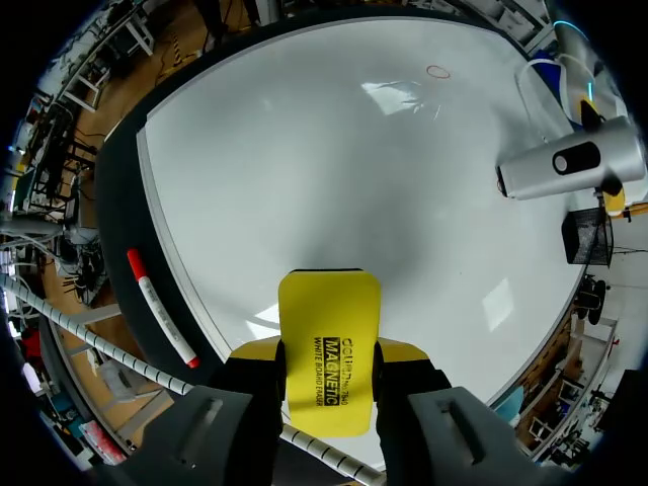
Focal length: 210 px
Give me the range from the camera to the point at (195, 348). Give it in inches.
6.7 in.
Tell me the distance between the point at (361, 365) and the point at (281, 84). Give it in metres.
0.253 m.
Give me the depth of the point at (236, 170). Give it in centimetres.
17.0 cm.
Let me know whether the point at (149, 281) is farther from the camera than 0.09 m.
Yep.
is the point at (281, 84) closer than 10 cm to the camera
Nope.
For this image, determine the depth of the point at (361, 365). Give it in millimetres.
91 mm.
